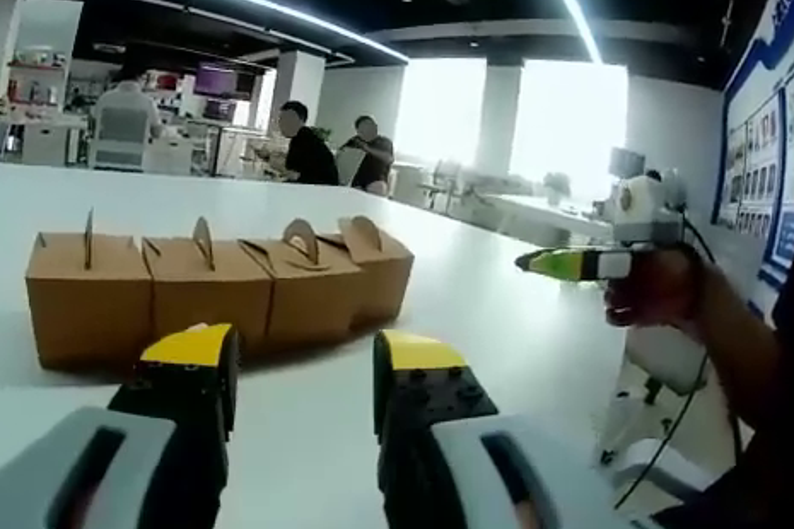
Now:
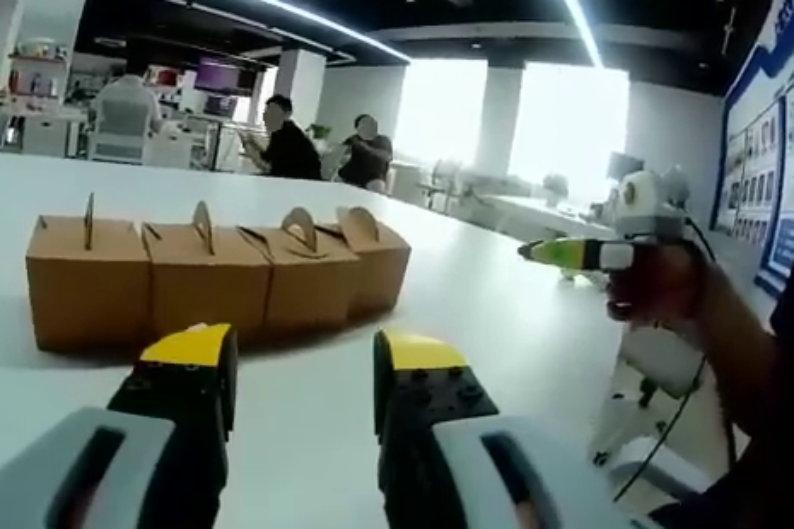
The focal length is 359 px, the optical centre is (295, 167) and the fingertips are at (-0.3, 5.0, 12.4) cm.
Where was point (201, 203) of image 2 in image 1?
[201, 219]
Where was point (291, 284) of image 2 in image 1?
[293, 297]
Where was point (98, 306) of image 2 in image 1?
[99, 324]
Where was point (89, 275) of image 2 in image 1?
[90, 294]
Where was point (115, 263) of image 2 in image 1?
[115, 282]
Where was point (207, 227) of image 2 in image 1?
[207, 243]
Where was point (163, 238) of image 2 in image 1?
[163, 254]
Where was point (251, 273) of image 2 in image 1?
[253, 288]
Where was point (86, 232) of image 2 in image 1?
[85, 251]
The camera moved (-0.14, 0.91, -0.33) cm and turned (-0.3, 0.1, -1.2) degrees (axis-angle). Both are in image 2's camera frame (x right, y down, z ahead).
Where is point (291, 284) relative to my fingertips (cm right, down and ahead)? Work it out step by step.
In image 1: (293, 297)
Lens distortion: too large to triangulate
Depth by eye ≈ 30.3 cm
Right of the camera ≈ -0.4 cm
Down from the camera ≈ 10.2 cm
Offset = (right, down, depth) - fingertips = (-0.4, 10.2, 30.3) - (-0.3, 5.0, 12.4) = (-0.1, 5.2, 17.9) cm
Between the fingers? no
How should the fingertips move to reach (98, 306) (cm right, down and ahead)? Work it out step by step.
In image 1: (99, 324)
Lens distortion: too large to triangulate
Depth by eye ≈ 22.2 cm
Right of the camera ≈ -14.6 cm
Down from the camera ≈ 10.3 cm
Offset = (right, down, depth) - fingertips = (-14.6, 10.3, 22.2) - (-0.3, 5.0, 12.4) = (-14.3, 5.3, 9.8) cm
Between the fingers? no
